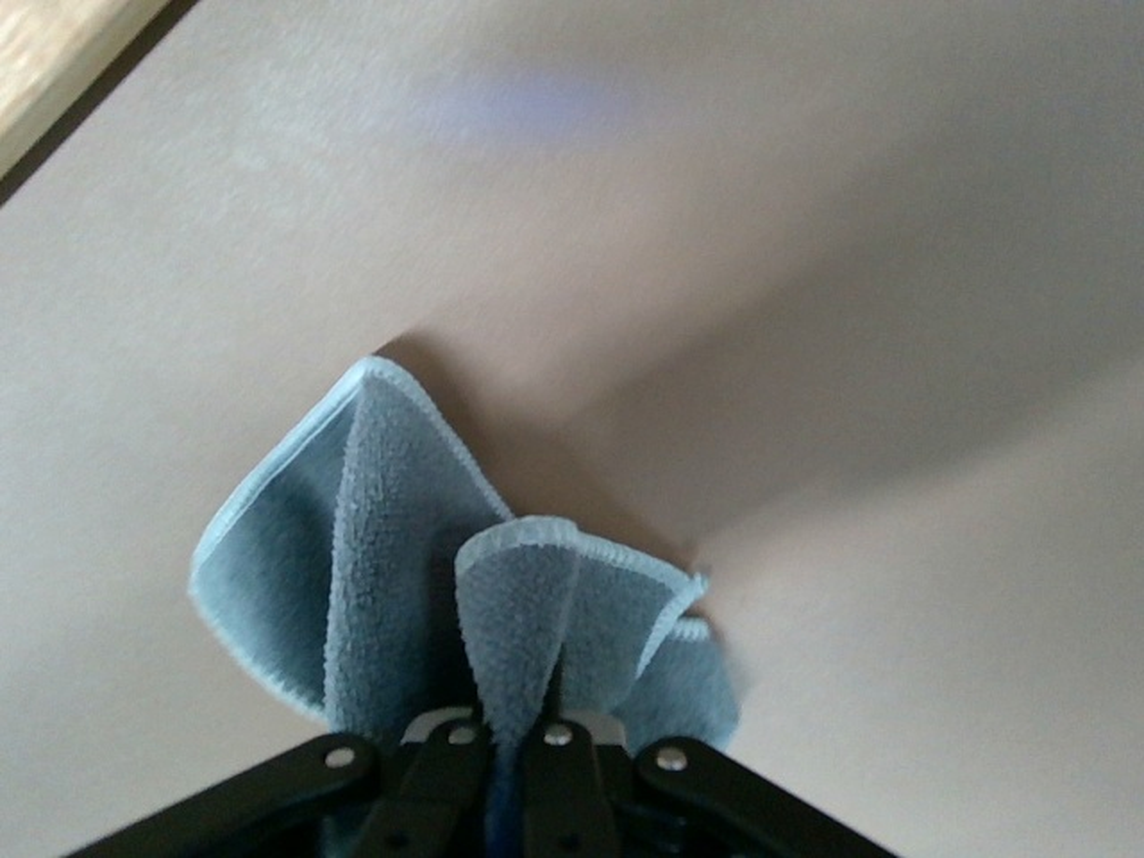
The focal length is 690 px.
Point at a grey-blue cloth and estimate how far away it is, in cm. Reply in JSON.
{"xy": [367, 576], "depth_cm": 15.6}
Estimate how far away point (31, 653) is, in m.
0.231
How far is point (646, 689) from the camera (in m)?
0.216
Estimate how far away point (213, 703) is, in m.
0.241
